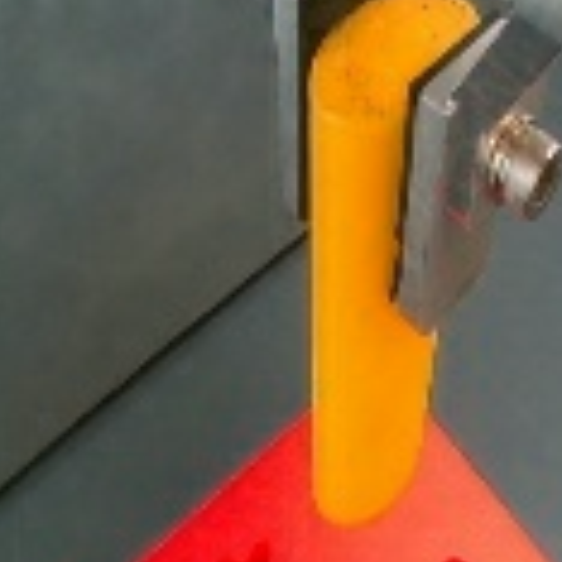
In this photo, of the surface at x=242, y=16 and the surface at x=127, y=545, the one closer to the camera is the surface at x=127, y=545.
The camera sees the surface at x=213, y=7 at a depth of forty-eight centimetres.
The camera is separated from the surface at x=290, y=401 by forty-five centimetres.
Of the two, the surface at x=88, y=545 and the surface at x=353, y=506, the farther is the surface at x=88, y=545.
